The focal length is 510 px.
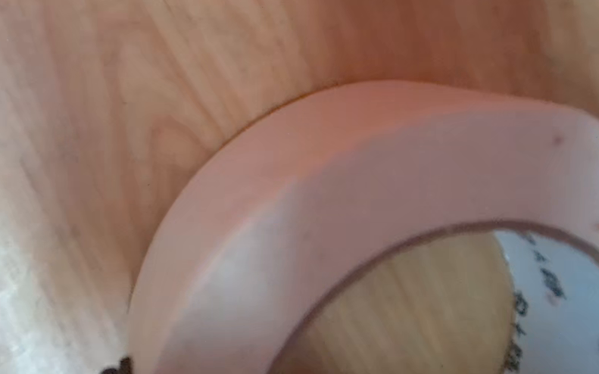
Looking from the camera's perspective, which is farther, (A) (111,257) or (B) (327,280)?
(A) (111,257)

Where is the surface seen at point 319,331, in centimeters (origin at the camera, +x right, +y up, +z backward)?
(0.3, -3.1, -13.1)

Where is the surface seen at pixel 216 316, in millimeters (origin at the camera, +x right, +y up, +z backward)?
(-12, -17, -76)

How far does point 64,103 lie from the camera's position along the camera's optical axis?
3.84 inches

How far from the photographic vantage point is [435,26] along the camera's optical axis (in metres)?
0.120

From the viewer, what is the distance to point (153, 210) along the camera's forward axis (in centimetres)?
11.0

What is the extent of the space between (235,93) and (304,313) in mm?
48

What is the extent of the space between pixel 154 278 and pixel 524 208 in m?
0.063

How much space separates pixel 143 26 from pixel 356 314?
3.19 inches

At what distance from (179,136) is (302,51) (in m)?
0.032

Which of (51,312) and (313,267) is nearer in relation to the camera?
(313,267)

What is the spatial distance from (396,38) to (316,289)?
62 millimetres

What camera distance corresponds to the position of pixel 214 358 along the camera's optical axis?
77 mm

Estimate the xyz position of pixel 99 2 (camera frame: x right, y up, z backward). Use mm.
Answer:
(-41, 35, -95)

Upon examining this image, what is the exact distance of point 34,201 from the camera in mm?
101

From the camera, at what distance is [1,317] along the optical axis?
0.105 metres

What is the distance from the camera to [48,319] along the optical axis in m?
0.109

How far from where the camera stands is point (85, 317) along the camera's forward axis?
0.112 meters

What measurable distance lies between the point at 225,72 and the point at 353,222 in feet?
0.148

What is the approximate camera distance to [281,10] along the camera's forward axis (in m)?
0.108

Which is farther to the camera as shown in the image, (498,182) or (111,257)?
(111,257)
